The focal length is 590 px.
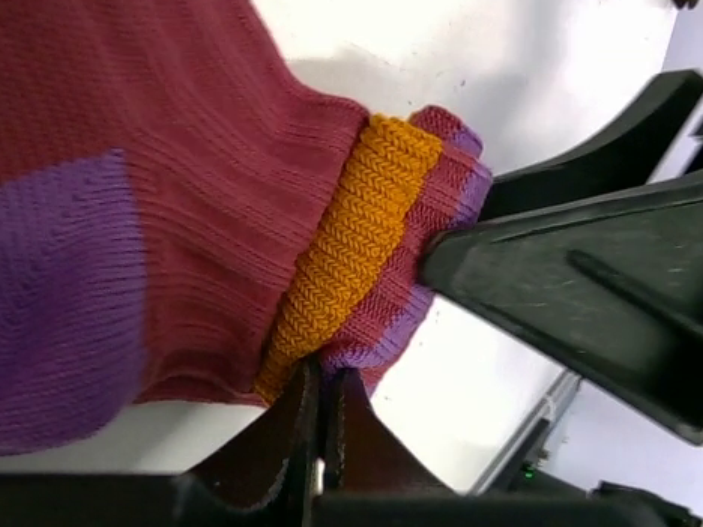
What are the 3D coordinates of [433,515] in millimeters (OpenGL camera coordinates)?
(5, -14, -32)

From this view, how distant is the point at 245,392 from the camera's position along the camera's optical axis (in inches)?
5.92

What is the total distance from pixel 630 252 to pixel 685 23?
594 millimetres

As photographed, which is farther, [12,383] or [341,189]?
[341,189]

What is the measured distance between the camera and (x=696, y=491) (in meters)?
0.70

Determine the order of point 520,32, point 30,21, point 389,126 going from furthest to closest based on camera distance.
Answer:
point 520,32 → point 389,126 → point 30,21

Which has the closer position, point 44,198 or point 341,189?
point 44,198

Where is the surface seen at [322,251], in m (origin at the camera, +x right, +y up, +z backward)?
(-0.007, 0.003, -0.142)

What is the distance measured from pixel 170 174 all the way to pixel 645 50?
0.50m

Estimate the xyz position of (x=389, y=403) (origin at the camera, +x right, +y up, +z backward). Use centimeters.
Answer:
(1.7, -6.1, -25.3)

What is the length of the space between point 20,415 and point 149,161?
0.05m

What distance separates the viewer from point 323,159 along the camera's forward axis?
13.9 cm

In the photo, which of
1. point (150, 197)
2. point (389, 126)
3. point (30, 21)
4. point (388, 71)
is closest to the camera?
point (30, 21)

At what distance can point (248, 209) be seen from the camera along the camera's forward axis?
129 mm

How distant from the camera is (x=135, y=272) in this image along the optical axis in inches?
4.30

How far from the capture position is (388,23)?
176 millimetres

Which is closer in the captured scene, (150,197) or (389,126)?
(150,197)

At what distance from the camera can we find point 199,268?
125mm

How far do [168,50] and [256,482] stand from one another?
0.257ft

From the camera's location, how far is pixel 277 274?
139mm

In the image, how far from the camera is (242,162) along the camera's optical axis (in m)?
0.13

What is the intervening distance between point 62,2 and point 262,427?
72mm

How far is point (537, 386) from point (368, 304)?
426mm
